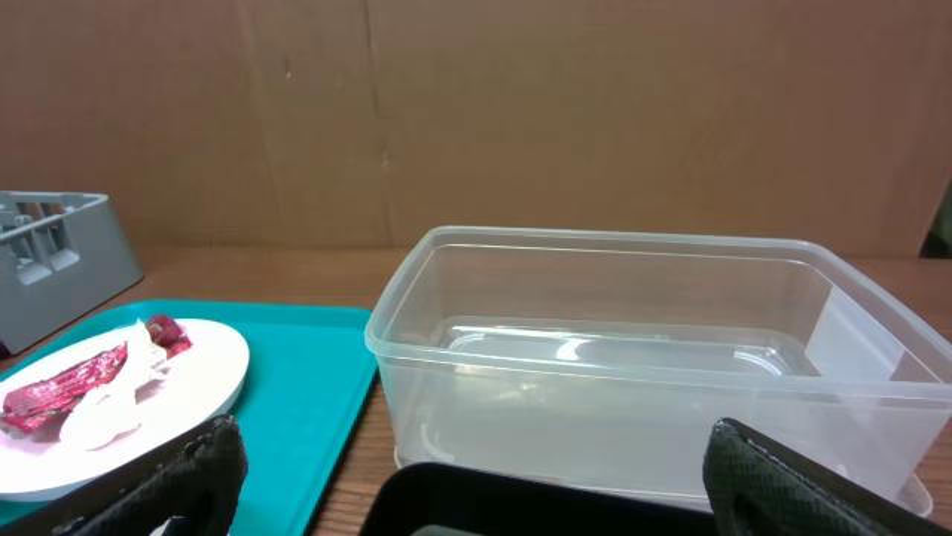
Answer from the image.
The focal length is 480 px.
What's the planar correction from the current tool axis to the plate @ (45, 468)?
Go 27.8 cm left and 17.7 cm down.
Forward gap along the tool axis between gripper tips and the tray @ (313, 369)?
Close to 26.3 cm.
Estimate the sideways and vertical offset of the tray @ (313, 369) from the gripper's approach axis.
Shift 13.7 cm left and 17.9 cm down.
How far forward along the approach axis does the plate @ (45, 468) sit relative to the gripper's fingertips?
15.5 cm ahead.
